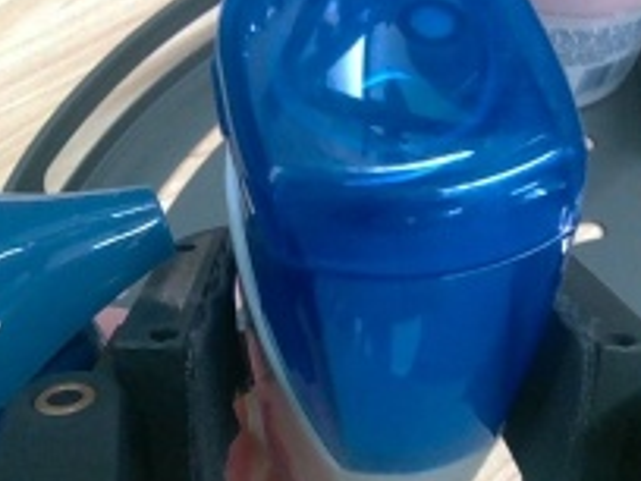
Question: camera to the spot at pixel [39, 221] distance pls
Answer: 75 millimetres

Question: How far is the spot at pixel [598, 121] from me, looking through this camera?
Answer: 276 millimetres

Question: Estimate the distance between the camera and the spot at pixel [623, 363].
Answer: 75 millimetres

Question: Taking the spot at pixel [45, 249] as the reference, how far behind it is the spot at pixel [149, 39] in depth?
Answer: 176 millimetres

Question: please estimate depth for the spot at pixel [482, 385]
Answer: 84 millimetres

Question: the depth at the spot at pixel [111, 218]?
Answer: 75 millimetres

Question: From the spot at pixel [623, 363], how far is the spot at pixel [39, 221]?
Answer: 66 millimetres

